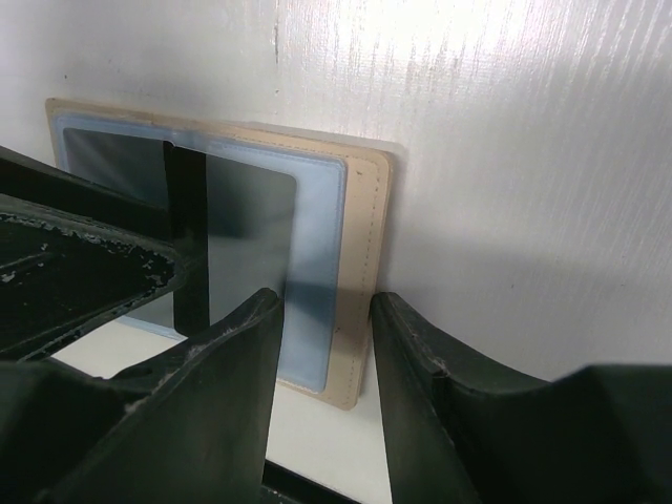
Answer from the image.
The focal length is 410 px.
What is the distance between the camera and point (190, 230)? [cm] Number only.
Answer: 16.6
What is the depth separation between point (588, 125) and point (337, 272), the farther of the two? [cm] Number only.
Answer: 4.0
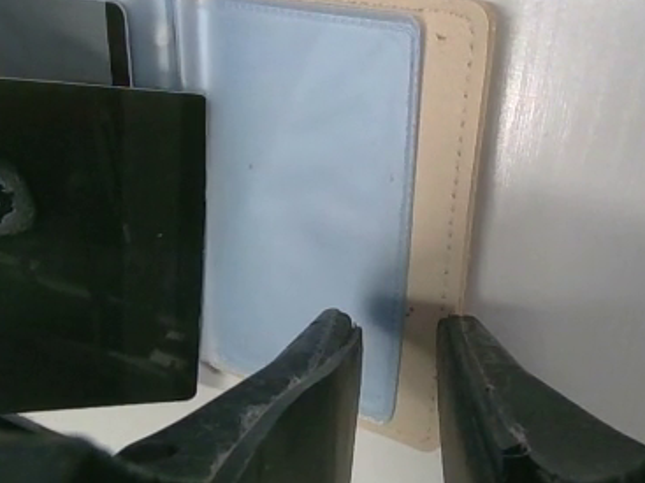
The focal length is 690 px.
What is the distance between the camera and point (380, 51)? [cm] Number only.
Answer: 13.5
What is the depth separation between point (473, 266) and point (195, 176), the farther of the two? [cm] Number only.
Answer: 2.3
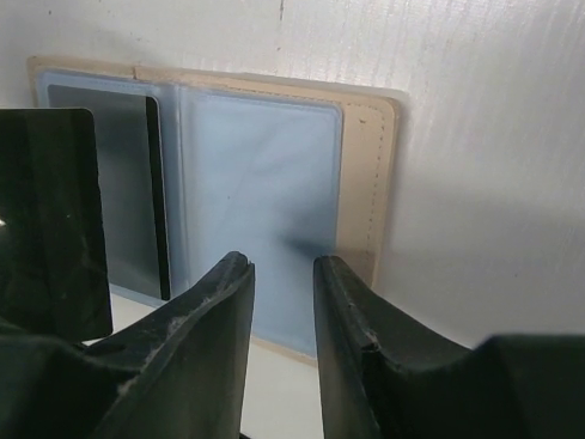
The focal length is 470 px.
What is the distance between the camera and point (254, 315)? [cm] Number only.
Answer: 18.6
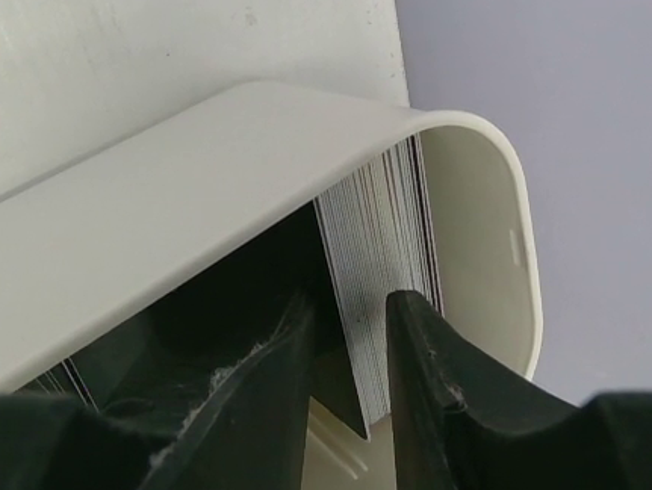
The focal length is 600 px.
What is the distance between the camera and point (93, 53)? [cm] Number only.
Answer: 14.9
